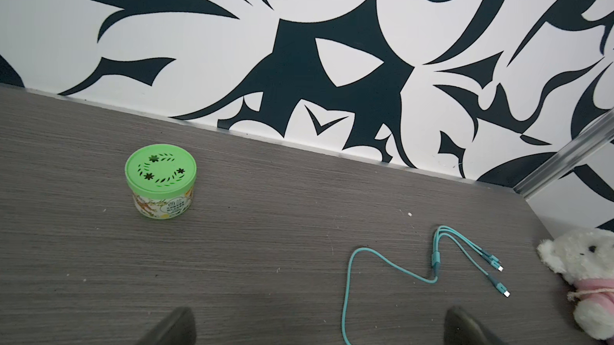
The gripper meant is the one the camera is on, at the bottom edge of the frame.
end effector approach offset of the small green jar @ (161, 166) (cm): 19.7
side shift to align with the small green jar @ (161, 166) (cm): left: 16.8
